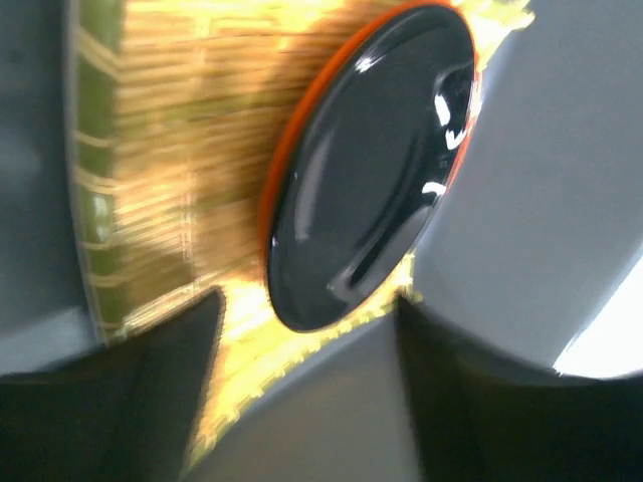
In this image, the depth of the point at (x=133, y=155) is roughly 10.8 centimetres.
The point at (x=164, y=240) is at a depth of 13.0 centimetres.
Comparing the point at (x=90, y=105) and the point at (x=305, y=175), the smaller distance from the camera belongs to the point at (x=90, y=105).
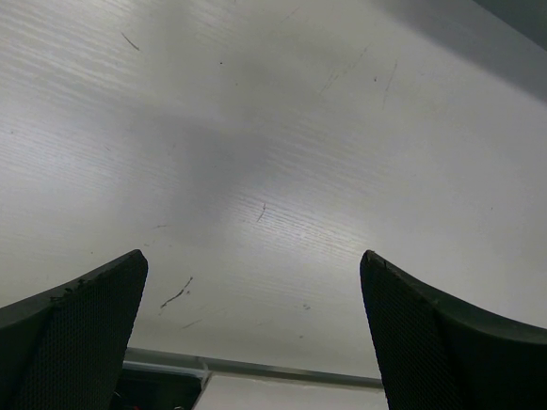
In this image, the depth of the point at (x=185, y=208) is roughly 27.5 centimetres.
The point at (x=476, y=258) is at a depth of 38.3 centimetres.
Comparing the point at (x=488, y=318) and the point at (x=168, y=290), the smaller distance from the camera belongs to the point at (x=488, y=318).
